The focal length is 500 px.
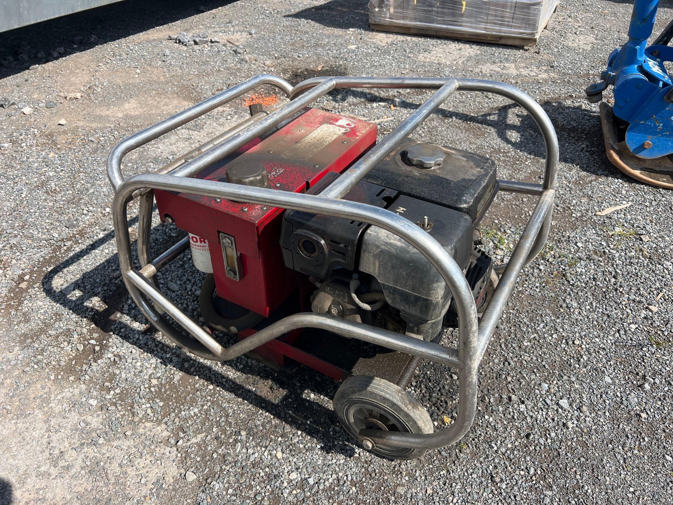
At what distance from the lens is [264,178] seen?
178 cm

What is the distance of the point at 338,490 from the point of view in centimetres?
197

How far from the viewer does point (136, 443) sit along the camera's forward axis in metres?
2.10

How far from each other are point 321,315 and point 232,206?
0.52m

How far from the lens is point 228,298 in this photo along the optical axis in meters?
2.14

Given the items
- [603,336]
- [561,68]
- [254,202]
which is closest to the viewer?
[254,202]

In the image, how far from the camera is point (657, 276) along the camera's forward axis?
2912 millimetres

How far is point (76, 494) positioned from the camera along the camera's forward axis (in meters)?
1.94

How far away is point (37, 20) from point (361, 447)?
512cm

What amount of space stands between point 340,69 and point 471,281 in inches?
153

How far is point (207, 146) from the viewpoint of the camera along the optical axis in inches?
90.3

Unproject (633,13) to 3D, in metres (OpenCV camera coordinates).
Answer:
(2.23, -1.79, 3.75)

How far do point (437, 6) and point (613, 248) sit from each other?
381 cm

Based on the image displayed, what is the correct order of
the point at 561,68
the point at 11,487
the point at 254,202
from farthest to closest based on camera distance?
the point at 561,68 > the point at 11,487 > the point at 254,202

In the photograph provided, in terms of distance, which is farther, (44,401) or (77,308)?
(77,308)

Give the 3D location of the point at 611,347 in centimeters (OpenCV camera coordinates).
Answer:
(138, 48, 251)

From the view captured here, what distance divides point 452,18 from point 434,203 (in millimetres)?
4735

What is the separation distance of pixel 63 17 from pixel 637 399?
765cm

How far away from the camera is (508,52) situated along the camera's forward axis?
5594 mm

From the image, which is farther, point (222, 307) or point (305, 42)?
point (305, 42)

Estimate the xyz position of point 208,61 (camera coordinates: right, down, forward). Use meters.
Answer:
(-1.37, -2.05, 5.34)

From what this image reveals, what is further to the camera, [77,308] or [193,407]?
[77,308]

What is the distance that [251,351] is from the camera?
2.40m
